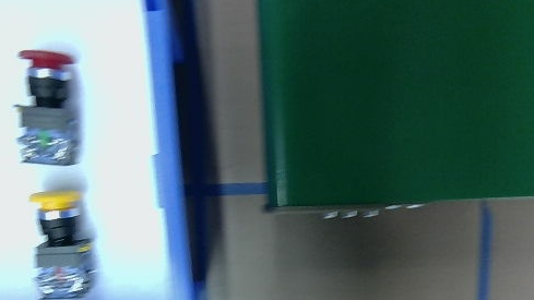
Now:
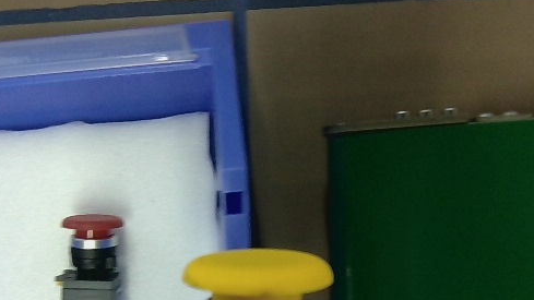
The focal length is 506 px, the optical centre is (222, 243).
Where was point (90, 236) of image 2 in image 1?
[43, 65]
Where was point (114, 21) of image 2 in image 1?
out of view
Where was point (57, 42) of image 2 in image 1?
out of view
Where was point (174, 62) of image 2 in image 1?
out of view
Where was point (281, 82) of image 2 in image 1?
out of view
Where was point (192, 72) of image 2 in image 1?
out of view
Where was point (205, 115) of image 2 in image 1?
out of view
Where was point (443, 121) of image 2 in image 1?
out of view
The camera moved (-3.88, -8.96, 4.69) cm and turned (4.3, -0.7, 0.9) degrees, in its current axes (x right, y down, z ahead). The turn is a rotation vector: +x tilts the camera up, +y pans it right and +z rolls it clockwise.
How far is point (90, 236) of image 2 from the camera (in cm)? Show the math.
Match in image 1: (43, 65)
Lens distortion: small
Without the rotation = (43, 65) rotated by (-4.3, 0.7, -0.9) degrees = (52, 110)
Disparity in y = 110 − 236 = -126 px
Pixels from centre = 110 − 243 = -133 px
Depth = (focal length × move down − pixels from centre × move ahead) / disparity = (506 × (-8.96) − (-133) × 4.69) / (-126) = (-4533.76 − (-623.77)) / (-126) = -3909.99 / (-126) = 31.0 cm
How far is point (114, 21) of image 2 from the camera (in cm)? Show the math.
Match in image 1: out of view, so can't triangulate
Depth ≈ 35.1 cm
